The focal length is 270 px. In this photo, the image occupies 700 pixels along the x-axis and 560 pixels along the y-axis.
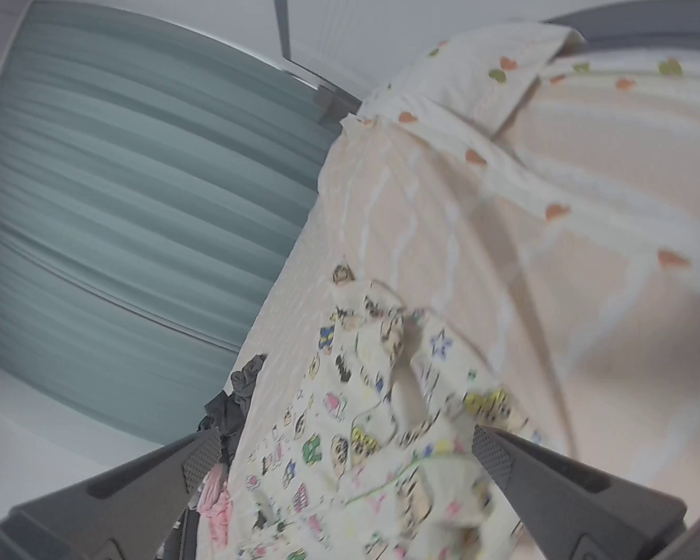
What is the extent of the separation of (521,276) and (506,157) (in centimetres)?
13.6

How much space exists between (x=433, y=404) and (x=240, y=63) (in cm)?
176.2

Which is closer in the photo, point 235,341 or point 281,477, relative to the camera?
point 281,477

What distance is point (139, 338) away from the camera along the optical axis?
1.63m

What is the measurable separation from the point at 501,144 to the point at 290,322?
66.9cm

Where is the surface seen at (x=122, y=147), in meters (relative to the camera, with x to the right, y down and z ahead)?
(-1.287, -0.782, 1.167)

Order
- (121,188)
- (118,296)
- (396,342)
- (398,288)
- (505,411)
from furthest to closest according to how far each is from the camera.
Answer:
(118,296), (121,188), (398,288), (396,342), (505,411)

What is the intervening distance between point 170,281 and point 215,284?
0.991ft

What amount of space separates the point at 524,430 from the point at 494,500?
4.7 centimetres

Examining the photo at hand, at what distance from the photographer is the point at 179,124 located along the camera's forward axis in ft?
4.04

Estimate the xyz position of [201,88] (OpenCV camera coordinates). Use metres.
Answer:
(-0.802, -1.067, 1.194)

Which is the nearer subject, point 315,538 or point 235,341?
point 315,538

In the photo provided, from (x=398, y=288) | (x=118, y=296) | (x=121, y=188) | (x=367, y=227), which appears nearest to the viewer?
(x=398, y=288)

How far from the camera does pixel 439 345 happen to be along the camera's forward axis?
0.738ft

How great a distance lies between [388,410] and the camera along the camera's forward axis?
0.785 feet

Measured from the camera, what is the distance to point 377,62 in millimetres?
636

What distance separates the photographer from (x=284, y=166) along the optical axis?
148.9 centimetres

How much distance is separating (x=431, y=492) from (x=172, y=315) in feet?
6.44

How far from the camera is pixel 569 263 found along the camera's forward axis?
0.16 metres

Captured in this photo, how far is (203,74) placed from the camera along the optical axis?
3.830ft

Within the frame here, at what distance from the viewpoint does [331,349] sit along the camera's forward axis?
41.5 cm

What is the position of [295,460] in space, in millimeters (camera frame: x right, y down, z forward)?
(-89, 298, 388)

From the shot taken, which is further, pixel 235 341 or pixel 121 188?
pixel 235 341
